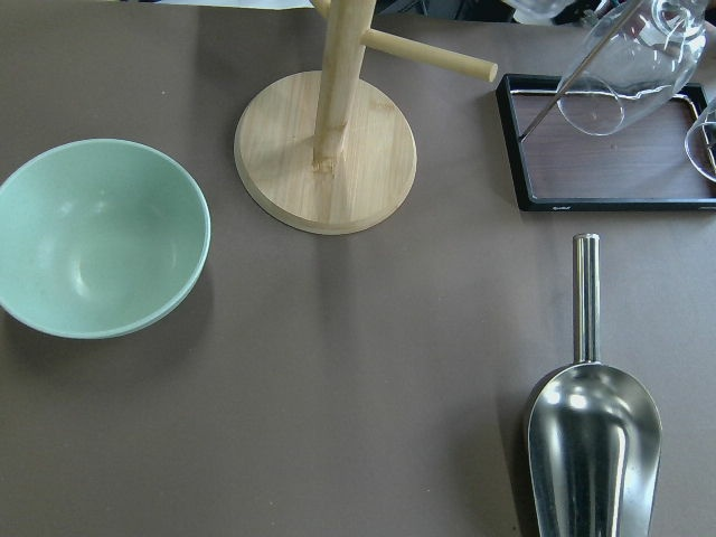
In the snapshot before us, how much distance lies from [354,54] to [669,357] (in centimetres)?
34.0

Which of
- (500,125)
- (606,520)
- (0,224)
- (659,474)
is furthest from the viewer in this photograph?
(500,125)

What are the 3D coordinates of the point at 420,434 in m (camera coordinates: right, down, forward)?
(0.043, 0.118, 0.364)

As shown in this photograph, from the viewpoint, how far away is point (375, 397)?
368 mm

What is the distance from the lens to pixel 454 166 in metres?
0.447

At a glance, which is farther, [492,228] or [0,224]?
[492,228]

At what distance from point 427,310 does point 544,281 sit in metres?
0.103

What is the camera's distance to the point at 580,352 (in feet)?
1.182

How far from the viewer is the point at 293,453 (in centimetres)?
34.6

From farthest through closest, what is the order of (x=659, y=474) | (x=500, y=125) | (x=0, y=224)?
1. (x=500, y=125)
2. (x=659, y=474)
3. (x=0, y=224)

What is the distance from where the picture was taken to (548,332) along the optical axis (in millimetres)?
407

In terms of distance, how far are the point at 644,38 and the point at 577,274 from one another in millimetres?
167

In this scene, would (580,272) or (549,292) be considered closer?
(580,272)

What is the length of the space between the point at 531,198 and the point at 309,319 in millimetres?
208

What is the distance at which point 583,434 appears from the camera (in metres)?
0.359

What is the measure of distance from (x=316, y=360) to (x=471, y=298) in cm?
13.2

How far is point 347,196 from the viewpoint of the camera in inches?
16.02

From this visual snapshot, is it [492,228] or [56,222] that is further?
[492,228]

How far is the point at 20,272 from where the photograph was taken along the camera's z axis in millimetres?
324

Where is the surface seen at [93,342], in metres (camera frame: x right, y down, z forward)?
(-0.180, 0.052, 0.350)

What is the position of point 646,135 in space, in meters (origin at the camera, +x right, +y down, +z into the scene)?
(0.271, -0.124, 0.488)

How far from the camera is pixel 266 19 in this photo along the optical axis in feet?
1.534

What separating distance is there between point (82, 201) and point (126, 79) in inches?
5.01
